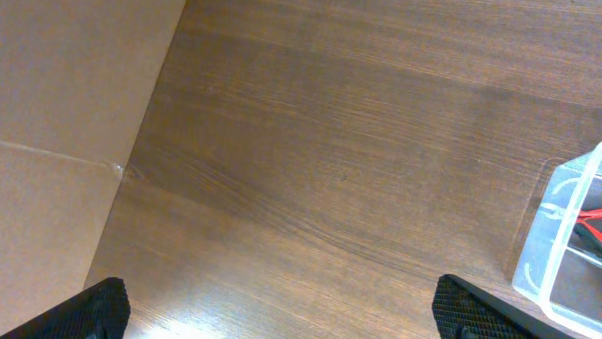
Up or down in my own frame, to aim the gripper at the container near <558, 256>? down
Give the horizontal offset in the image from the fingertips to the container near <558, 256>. 0.26 m to the right
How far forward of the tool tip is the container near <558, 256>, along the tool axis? around 0.17 m
